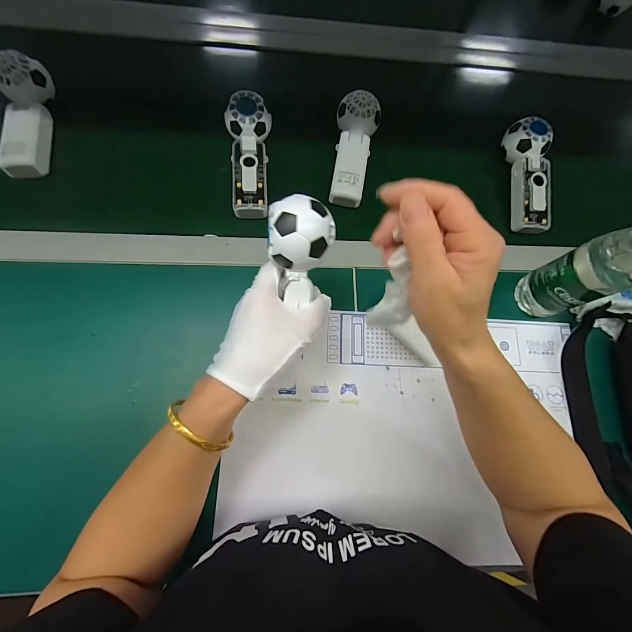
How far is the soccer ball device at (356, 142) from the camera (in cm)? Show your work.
Endpoints: (362, 89), (348, 207)
Physical span ≈ 16.8 cm
Span in the image = √((362 − 348)² + (207 − 89)²) = 119 px
Focal length ≈ 310 px
Depth = focal length × physical span ÷ span in the image = 310 × 16.8 ÷ 119 = 43.8 cm
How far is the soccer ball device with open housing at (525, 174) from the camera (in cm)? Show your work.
Endpoints: (527, 116), (524, 233)
Physical span ≈ 17.1 cm
Span in the image = √((527 − 524)² + (233 − 116)²) = 117 px
Depth = focal length × physical span ÷ span in the image = 310 × 17.1 ÷ 117 = 45.3 cm
